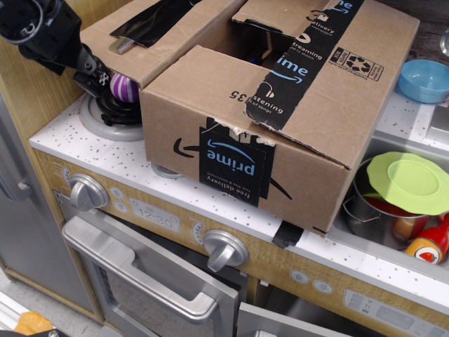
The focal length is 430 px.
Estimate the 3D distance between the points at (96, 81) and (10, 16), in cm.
9.7
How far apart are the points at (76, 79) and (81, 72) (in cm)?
0.8
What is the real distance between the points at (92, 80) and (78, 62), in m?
0.024
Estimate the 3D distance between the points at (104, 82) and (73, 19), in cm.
5.9
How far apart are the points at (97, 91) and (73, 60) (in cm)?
4.4
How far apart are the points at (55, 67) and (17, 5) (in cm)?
12.7
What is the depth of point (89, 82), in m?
0.393
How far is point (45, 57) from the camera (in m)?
0.376
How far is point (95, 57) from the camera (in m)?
0.390
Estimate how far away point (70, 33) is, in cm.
37.8
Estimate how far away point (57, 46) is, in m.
0.371
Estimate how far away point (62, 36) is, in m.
0.372
